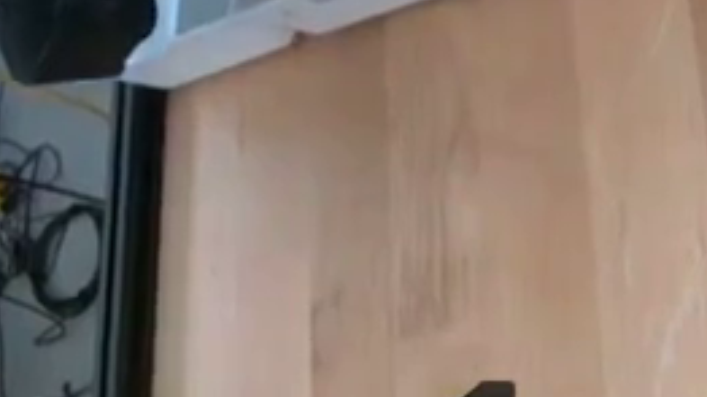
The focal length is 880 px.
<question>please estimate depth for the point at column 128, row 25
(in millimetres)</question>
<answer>316 mm.</answer>
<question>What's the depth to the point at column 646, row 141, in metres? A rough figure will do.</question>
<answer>0.29 m.</answer>
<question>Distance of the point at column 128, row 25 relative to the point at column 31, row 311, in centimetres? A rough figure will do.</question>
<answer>210 cm.</answer>
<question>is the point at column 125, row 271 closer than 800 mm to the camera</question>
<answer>Yes.</answer>
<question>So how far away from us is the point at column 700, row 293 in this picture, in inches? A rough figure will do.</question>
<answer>10 in.</answer>
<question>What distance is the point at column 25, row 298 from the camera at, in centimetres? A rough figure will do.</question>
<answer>231 cm.</answer>
